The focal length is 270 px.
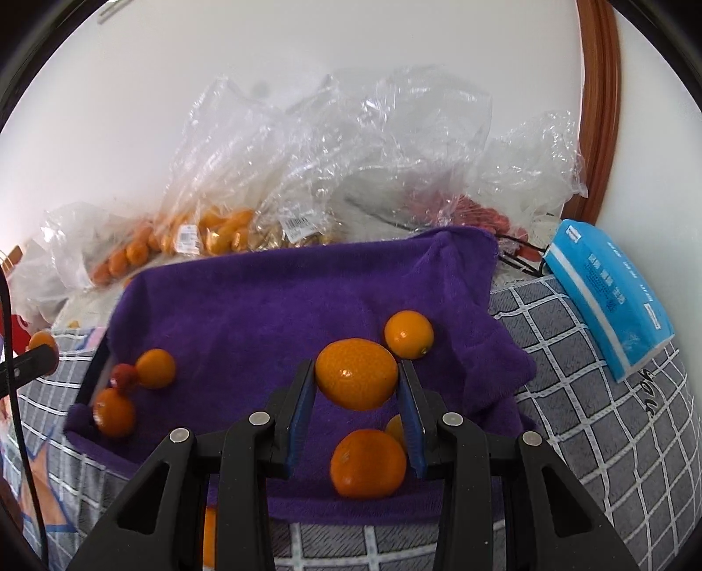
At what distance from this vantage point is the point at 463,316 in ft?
0.579

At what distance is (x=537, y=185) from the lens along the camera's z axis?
27.7cm

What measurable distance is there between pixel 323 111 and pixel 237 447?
0.336 m

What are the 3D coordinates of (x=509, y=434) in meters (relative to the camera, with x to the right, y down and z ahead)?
(0.081, 0.072, 0.114)

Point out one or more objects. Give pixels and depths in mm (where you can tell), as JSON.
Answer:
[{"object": "purple towel", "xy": [285, 299], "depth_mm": 235}, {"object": "plain white wall", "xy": [220, 66]}, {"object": "blue tissue pack", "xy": [610, 299]}]

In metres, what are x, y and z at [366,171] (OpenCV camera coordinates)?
(0.009, -0.116, 0.227)

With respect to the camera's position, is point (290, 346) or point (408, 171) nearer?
point (290, 346)

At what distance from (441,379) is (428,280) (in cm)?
8.5

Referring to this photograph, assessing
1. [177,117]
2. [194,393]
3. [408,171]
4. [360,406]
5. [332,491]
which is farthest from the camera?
[177,117]

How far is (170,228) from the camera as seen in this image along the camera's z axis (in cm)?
30.3

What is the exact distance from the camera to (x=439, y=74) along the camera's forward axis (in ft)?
0.418

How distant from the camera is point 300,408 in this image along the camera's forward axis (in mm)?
85

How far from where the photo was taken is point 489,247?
0.751ft

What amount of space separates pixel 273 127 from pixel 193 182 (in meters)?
0.123

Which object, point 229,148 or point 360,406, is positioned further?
point 229,148

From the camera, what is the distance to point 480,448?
0.202 ft

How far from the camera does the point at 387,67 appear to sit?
10.07 inches

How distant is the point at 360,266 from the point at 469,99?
169mm
